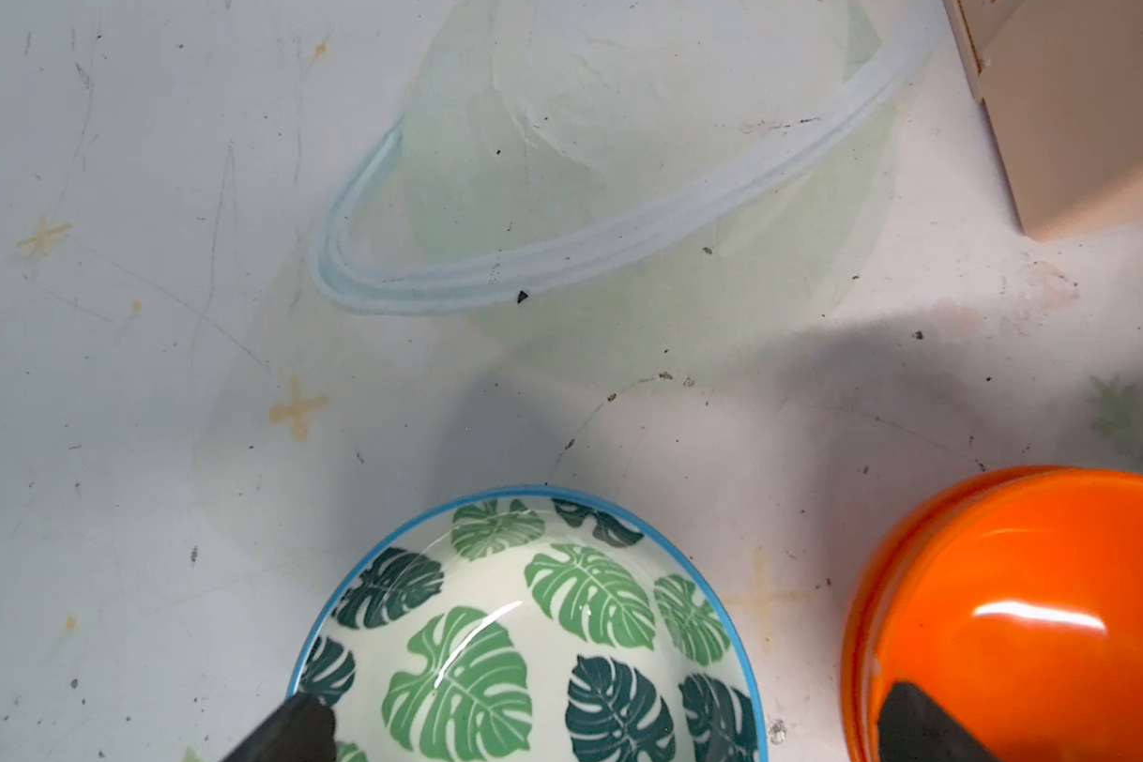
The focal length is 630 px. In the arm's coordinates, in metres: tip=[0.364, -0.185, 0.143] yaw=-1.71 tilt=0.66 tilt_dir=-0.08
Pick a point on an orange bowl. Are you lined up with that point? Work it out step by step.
Orange bowl: at (1088, 643)
Going straight down, the gripper lands at: (620, 577)
Error right in the image ≈ 0.135 m
Error up in the image ≈ -0.017 m
Image right, in the arm's axes = (cos(yaw), sin(yaw)) = (cos(-1.71), sin(-1.71)) = (-0.139, -0.990)
Image up, in the arm's axes = (-sin(yaw), cos(yaw)) = (0.990, -0.139)
Move = error right × image right + error up × image up = 0.135 × (-0.139, -0.990) + (-0.017) × (0.990, -0.139) = (-0.036, -0.131) m
Goal = tip + move = (0.364, -0.185) + (-0.036, -0.131) = (0.328, -0.316) m
Distance to move = √((-0.036)² + (-0.131)²) = 0.136 m
Lined up (within 0.02 m)? 0.136 ≥ 0.02, so no
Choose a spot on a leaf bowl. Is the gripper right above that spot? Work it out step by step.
Leaf bowl: at (531, 673)
Going straight down, the gripper lands at: (620, 577)
Error right in the image ≈ -0.029 m
Error up in the image ≈ -0.030 m
Image right, in the arm's axes = (cos(yaw), sin(yaw)) = (cos(-1.71), sin(-1.71)) = (-0.139, -0.990)
Image up, in the arm's axes = (-sin(yaw), cos(yaw)) = (0.990, -0.139)
Move = error right × image right + error up × image up = -0.029 × (-0.139, -0.990) + (-0.030) × (0.990, -0.139) = (-0.026, 0.033) m
Goal = tip + move = (0.364, -0.185) + (-0.026, 0.033) = (0.338, -0.152) m
Distance to move = √((-0.026)² + 0.033²) = 0.042 m
Lined up (within 0.02 m)? 0.042 ≥ 0.02, so no
